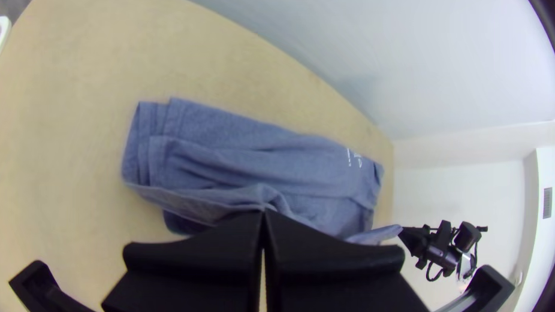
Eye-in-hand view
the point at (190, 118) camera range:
237 mm
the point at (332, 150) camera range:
430 mm
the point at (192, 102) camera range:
242 mm
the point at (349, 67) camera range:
572 mm
